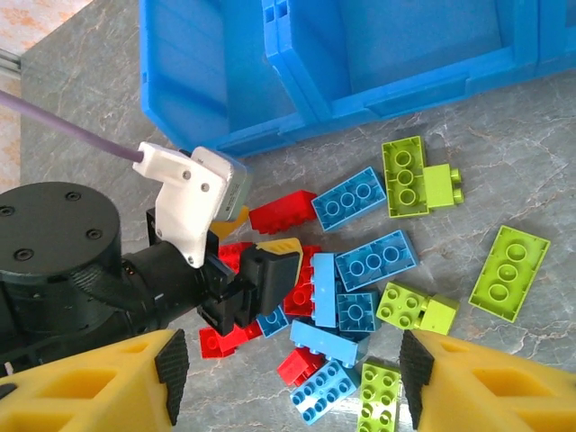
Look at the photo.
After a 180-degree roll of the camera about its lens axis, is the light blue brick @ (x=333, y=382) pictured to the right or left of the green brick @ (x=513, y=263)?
Right
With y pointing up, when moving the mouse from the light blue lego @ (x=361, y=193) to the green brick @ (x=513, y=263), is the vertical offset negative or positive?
Negative
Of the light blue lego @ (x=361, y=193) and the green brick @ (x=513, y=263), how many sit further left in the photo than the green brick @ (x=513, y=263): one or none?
One
